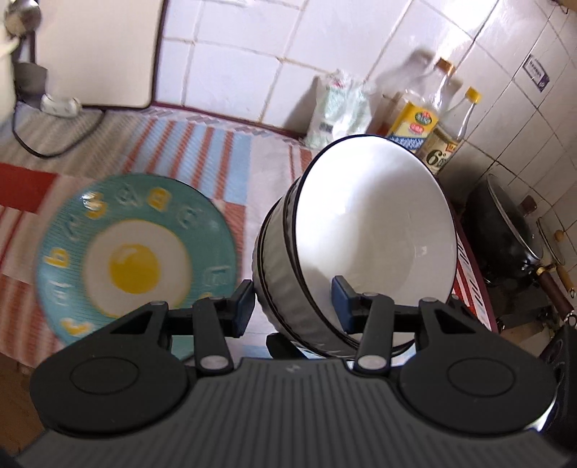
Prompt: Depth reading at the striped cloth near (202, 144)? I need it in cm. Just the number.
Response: 38.0

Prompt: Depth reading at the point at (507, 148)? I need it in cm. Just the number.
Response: 52.3

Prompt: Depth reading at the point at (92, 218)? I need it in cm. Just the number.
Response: 22.1

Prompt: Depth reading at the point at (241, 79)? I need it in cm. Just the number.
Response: 40.4

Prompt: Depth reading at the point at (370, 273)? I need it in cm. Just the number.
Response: 16.3

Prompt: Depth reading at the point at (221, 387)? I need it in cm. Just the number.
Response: 5.2

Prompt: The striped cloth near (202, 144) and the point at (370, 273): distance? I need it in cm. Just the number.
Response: 32.2

